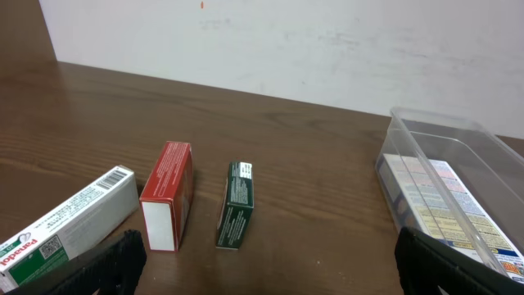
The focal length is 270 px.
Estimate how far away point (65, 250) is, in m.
0.219
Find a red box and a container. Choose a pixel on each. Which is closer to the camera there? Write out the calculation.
Red box: at (166, 197), depth: about 22.2 cm
Container: at (450, 170), depth: about 38.4 cm
Comparison: 22.2 < 38.4
Closer: red box
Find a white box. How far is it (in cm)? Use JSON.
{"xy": [71, 229], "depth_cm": 21.9}
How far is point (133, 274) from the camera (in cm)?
9.3
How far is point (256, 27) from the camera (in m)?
0.530
